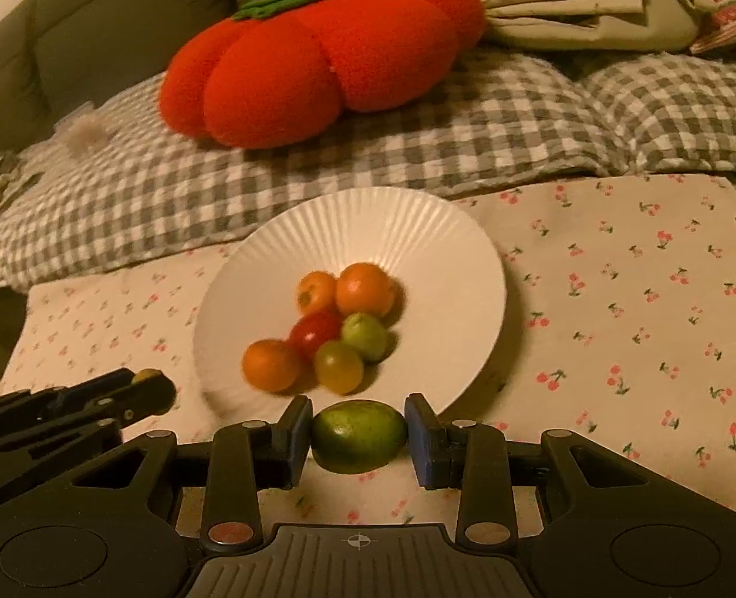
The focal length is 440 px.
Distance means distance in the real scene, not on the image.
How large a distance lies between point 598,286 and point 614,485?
0.810 feet

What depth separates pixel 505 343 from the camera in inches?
10.85

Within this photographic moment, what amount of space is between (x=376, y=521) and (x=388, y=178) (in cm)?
27.1

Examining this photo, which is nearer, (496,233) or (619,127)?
(496,233)

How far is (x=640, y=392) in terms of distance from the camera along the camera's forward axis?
22.6cm

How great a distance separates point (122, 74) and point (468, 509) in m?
1.058

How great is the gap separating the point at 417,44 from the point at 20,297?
25.04 inches

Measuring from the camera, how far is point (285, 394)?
27.2cm

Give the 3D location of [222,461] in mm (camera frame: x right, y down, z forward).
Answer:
(-28, 31, 77)

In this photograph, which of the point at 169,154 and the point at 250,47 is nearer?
the point at 250,47

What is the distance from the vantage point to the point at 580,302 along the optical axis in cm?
27.8

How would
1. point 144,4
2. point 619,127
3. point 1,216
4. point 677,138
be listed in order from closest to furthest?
point 677,138 → point 619,127 → point 1,216 → point 144,4

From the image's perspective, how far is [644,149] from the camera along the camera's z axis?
0.320m

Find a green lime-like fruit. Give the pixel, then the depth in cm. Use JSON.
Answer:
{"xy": [360, 436], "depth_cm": 11.6}

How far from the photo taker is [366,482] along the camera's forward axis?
0.791ft

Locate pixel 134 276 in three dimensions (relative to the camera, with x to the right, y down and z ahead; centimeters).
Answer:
(-25.4, -2.4, 42.9)

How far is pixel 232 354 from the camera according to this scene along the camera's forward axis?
29.4 cm

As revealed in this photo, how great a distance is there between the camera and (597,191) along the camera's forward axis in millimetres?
312
